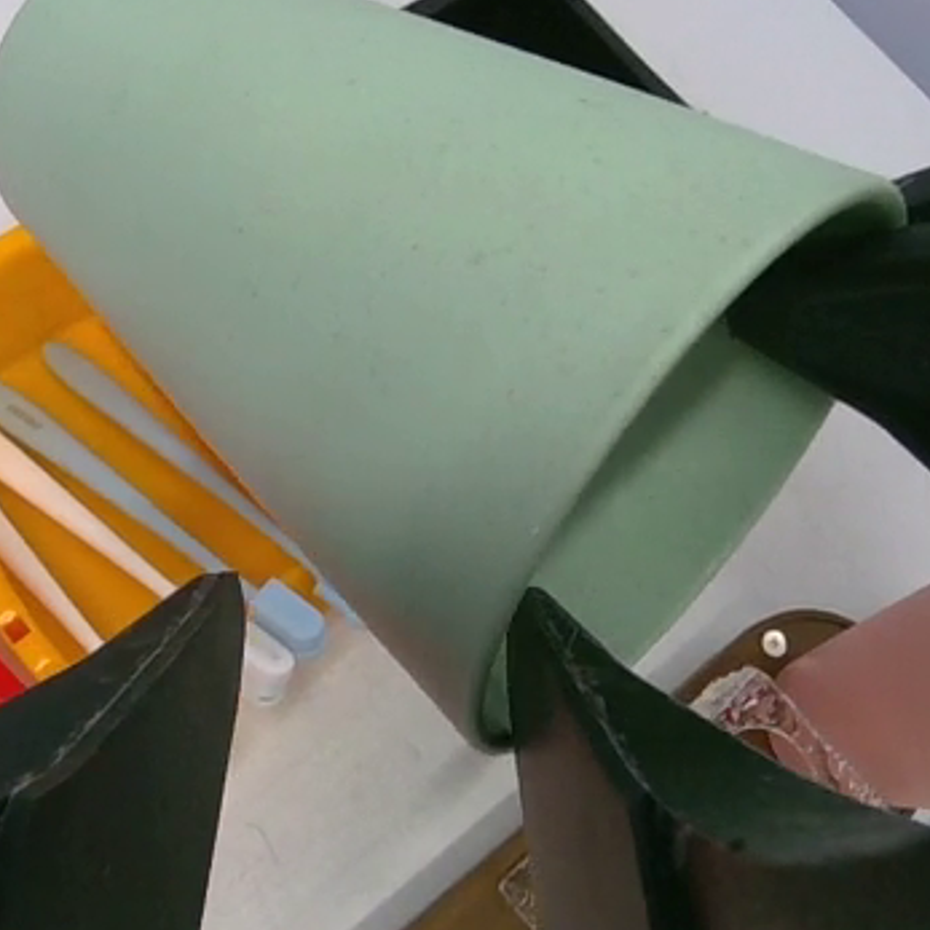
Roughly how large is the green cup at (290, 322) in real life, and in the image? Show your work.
Real size ≈ 13.3 cm
Endpoints: (29, 230), (772, 494)
Size in pixels = √((772 - 29)² + (494 - 230)²) = 789 px
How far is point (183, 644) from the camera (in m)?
0.12
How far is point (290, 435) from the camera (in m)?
0.13
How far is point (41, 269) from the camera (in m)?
0.40
